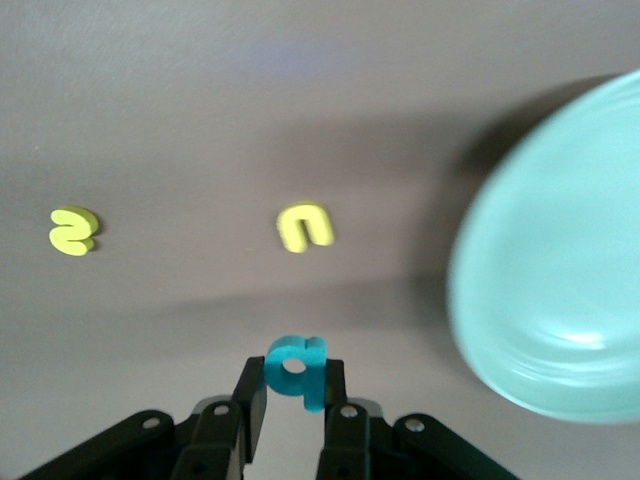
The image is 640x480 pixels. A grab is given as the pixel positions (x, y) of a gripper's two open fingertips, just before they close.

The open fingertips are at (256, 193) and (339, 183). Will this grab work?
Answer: No

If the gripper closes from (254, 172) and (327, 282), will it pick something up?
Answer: Yes

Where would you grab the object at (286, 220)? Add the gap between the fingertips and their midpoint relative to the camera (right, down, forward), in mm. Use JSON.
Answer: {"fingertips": [[263, 235], [347, 212]], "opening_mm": 46, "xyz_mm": [-9, -9, 203]}

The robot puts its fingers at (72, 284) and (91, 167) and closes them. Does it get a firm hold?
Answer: Yes

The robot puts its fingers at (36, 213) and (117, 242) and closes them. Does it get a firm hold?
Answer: Yes

